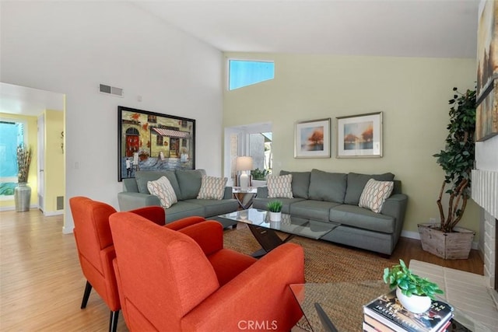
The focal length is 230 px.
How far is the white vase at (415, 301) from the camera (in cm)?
83.8
